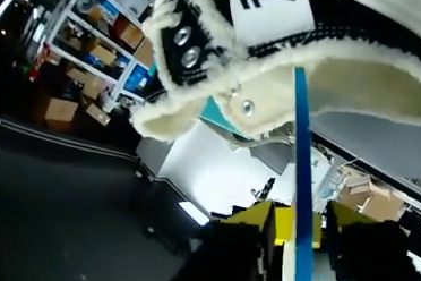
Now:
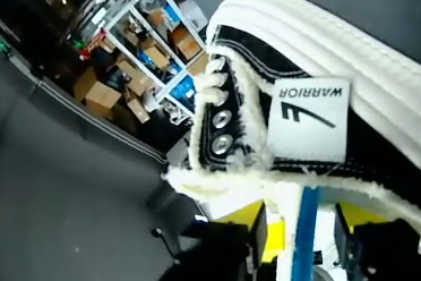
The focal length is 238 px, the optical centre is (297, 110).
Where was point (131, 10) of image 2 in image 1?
[69, 15]
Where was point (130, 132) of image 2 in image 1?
[96, 139]
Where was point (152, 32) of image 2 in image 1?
[93, 31]
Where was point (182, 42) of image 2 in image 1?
[125, 33]
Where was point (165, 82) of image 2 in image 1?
[117, 77]
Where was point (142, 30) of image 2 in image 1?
[83, 32]
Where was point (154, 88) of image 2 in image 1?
[108, 87]
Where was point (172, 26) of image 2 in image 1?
[112, 20]
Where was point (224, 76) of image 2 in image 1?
[174, 2]
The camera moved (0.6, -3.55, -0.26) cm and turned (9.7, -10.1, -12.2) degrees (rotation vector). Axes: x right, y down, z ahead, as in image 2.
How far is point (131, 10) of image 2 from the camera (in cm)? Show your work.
Same point in image 1: (69, 15)
Lens distortion: too large to triangulate
Depth ≈ 182.1 cm
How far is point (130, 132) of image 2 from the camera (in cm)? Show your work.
Same point in image 1: (96, 139)
Lens distortion: too large to triangulate
Depth ≈ 314.6 cm
